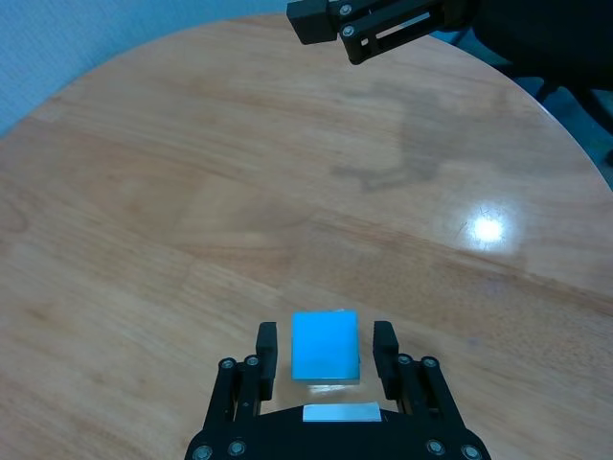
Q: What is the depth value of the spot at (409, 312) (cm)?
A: 25.9 centimetres
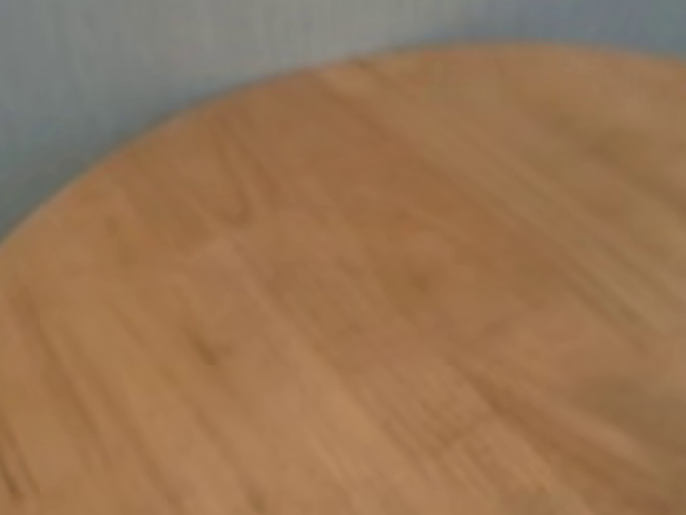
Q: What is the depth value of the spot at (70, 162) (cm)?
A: 51.6 centimetres
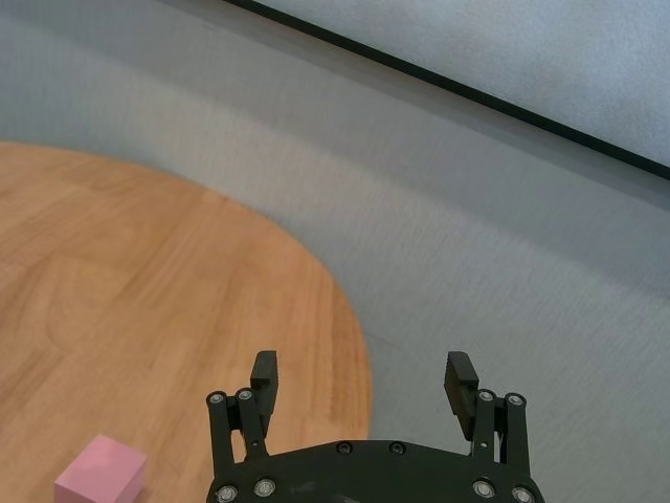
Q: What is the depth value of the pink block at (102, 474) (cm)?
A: 20.4 centimetres
